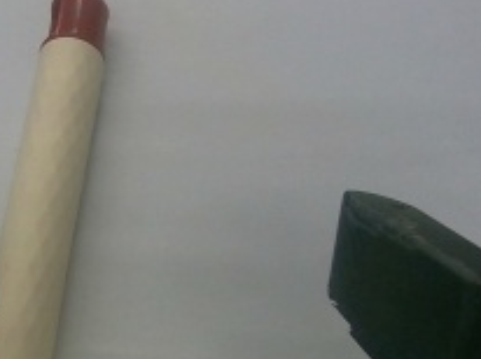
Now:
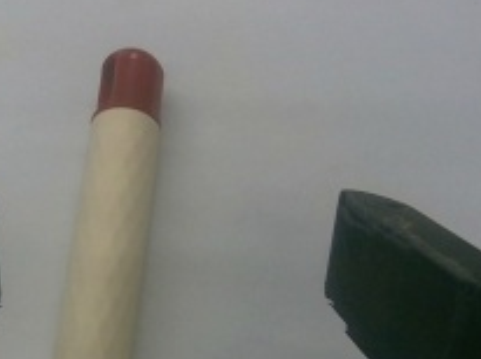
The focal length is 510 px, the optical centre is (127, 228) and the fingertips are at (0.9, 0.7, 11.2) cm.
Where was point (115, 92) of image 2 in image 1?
[62, 24]
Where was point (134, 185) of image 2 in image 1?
[77, 106]
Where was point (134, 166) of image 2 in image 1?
[76, 88]
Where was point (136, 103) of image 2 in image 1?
[82, 34]
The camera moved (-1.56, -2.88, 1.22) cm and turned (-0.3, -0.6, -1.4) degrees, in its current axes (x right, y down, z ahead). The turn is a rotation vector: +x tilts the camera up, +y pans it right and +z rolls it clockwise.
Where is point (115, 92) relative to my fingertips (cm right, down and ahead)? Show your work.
In image 1: (62, 24)
Lens distortion: small
Corrected for the turn = (62, 24) rotated by (0.3, 0.6, 1.4) degrees = (72, 20)
Disparity in y = 20 - 92 = -72 px
Pixels from centre = 20 - 228 = -208 px
Depth = (focal length × move down - pixels from centre × move ahead) / disparity = (510 × (-2.88) - (-208) × 1.22) / (-72) = (-1468.8 - (-253.76)) / (-72) = -1215.04 / (-72) = 16.9 cm
Right of the camera = (x - centre x) × depth / focal length = (115 - 127) × 16.9 / 510 = -0.4 cm
Down from the camera = (y - centre y) × depth / focal length = (92 - 228) × 16.9 / 510 = -4.5 cm
From the fingertips = (right, down, depth) - fingertips = (-0.4, -4.5, 16.9) - (0.9, 0.7, 11.2) = (-1.3, -5.2, 5.7) cm
Would closing now pinch that exact spot? no
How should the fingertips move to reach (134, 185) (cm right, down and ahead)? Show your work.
In image 1: (77, 106)
Lens distortion: small
Corrected for the turn = (77, 106) rotated by (0.3, 0.6, 1.4) degrees = (85, 102)
Disparity in y = 102 - 185 = -83 px
Pixels from centre = 102 - 228 = -126 px
Depth = (focal length × move down - pixels from centre × move ahead) / disparity = (510 × (-2.88) - (-126) × 1.22) / (-83) = (-1468.8 - (-153.72)) / (-83) = -1315.08 / (-83) = 15.8 cm
Right of the camera = (x - centre x) × depth / focal length = (134 - 127) × 15.8 / 510 = 0.2 cm
Down from the camera = (y - centre y) × depth / focal length = (185 - 228) × 15.8 / 510 = -1.3 cm
From the fingertips = (right, down, depth) - fingertips = (0.2, -1.3, 15.8) - (0.9, 0.7, 11.2) = (-0.7, -2.0, 4.6) cm
Would closing now pinch that exact spot? no
